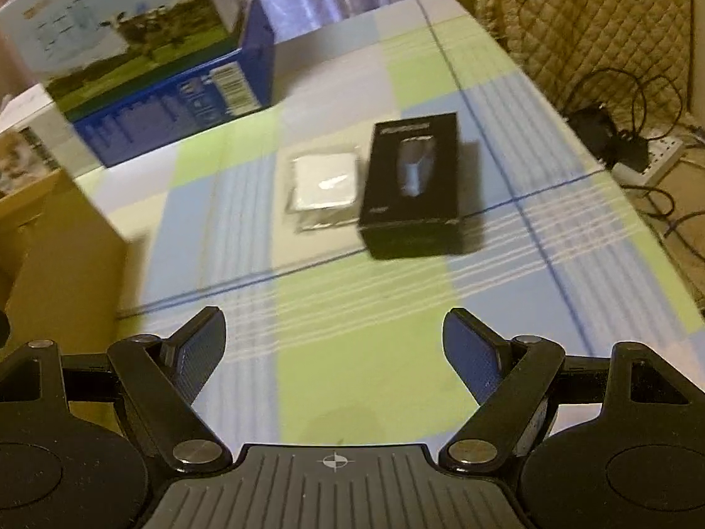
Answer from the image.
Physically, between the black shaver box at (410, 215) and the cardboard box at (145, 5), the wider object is the cardboard box.
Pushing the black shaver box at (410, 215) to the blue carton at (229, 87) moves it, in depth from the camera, farther
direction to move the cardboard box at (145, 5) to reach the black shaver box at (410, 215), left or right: right
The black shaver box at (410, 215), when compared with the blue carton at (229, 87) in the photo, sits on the right.
